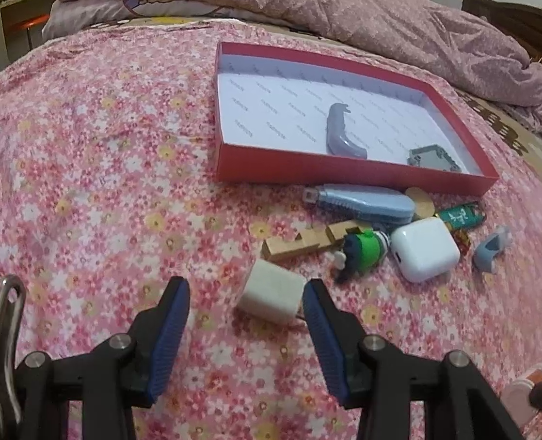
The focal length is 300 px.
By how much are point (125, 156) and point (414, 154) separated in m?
0.257

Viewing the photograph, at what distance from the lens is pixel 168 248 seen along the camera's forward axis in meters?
0.165

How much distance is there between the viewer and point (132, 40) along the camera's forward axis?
0.371 meters

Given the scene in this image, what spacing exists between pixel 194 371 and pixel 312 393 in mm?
62

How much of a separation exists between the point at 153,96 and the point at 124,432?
10.05 inches

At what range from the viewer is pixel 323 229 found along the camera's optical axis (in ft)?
0.635

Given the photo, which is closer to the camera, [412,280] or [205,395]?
[205,395]

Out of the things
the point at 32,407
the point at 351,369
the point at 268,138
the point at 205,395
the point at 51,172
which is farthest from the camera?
the point at 268,138

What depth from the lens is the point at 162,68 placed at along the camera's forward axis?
28.8 centimetres

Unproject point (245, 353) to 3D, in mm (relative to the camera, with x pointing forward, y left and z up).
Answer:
(142, 12, -69)

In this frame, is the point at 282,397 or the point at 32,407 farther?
the point at 282,397

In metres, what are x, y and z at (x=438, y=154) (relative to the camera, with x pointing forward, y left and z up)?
(0.272, -0.177, 0.067)

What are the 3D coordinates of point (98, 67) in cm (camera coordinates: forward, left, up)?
(27.5, 20.3, 18.3)

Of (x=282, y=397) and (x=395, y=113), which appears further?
(x=395, y=113)

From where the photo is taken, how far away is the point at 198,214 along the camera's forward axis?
0.595 feet

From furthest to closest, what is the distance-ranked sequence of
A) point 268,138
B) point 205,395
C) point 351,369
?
1. point 268,138
2. point 205,395
3. point 351,369

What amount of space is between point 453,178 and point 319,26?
1.938 ft

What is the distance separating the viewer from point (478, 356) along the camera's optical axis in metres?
0.164

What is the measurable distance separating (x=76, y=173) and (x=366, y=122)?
0.873 ft

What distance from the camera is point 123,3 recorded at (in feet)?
1.733

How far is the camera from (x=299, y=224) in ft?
0.626

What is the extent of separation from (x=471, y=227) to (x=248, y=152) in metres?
0.214

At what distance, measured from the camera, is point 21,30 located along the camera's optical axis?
0.862 meters
